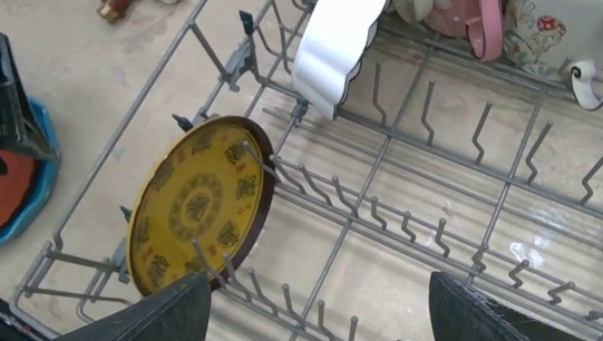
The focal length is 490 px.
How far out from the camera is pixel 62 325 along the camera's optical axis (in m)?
0.48

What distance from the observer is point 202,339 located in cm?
13.4

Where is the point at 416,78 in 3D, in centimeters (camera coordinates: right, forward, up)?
(10.9, 45.1, 8.7)

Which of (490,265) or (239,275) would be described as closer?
(490,265)

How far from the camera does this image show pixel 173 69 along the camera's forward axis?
54.0 cm

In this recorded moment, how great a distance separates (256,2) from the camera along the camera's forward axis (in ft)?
1.79

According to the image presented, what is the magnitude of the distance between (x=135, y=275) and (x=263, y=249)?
15.6 centimetres

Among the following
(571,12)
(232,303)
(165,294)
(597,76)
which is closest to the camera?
(165,294)

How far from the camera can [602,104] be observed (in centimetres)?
34.9

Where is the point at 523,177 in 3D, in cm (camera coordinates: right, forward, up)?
(20.2, 43.0, -0.7)

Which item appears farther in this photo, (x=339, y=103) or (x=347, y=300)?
(x=347, y=300)

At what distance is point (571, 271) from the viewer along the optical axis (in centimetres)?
39.8

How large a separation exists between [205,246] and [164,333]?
0.974 feet

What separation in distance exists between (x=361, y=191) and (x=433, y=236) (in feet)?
0.25

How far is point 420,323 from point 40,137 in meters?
0.39

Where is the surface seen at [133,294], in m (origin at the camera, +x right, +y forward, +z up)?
(-0.160, 0.471, -0.119)

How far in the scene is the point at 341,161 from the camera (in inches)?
18.49

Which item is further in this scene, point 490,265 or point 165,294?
point 490,265

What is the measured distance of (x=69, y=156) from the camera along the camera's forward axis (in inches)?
20.92

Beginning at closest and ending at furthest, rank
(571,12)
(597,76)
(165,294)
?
(165,294) → (571,12) → (597,76)

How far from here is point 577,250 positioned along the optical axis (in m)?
0.40

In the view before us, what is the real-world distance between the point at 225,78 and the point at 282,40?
99 mm

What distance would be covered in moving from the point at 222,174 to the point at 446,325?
28.0 centimetres
